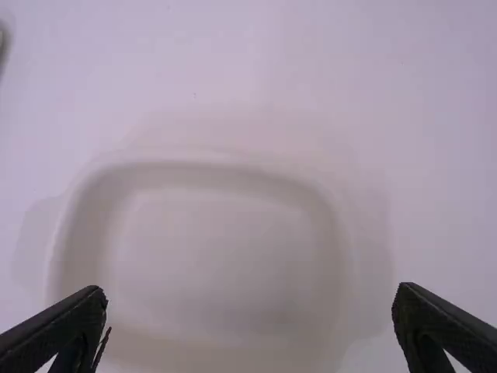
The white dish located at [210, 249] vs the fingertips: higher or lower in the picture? higher
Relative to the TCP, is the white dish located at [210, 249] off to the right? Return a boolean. false
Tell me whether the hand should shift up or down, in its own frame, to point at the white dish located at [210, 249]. down
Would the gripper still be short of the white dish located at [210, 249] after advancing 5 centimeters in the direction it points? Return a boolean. true
